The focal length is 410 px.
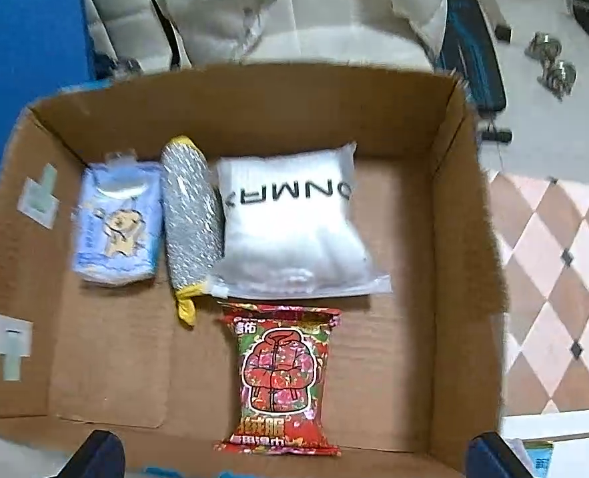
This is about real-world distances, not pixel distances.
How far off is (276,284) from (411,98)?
0.158 metres

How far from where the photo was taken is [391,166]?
0.327 metres

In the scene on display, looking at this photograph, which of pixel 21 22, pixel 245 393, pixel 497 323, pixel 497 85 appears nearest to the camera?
pixel 497 323

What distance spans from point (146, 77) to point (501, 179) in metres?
0.296

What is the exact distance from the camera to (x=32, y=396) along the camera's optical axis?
0.835 feet

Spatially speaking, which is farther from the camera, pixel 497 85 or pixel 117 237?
pixel 497 85

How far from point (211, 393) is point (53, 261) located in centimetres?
17.4

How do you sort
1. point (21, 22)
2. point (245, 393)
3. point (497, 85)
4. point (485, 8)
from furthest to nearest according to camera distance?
point (485, 8)
point (497, 85)
point (21, 22)
point (245, 393)

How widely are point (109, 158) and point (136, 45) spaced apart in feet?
2.056

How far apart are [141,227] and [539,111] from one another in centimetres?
140.1

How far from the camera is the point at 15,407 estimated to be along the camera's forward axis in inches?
9.20

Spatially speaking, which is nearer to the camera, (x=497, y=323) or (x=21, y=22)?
(x=497, y=323)

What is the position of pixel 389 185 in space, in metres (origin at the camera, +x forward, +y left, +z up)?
(0.321, -0.075, 0.045)

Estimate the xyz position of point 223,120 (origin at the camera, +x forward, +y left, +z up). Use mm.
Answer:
(290, 51, 88)

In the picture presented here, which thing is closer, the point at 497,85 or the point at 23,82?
the point at 23,82

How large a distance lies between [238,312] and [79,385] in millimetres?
147

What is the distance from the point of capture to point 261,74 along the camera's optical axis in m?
0.252

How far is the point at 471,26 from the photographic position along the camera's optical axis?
3.824ft

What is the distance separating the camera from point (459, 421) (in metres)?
0.213

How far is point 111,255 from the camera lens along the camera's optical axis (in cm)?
27.4

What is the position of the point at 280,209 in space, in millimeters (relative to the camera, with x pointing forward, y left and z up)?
(258, 9, 19)

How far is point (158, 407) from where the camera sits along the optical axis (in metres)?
0.269

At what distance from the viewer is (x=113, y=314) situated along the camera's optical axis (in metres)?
0.297
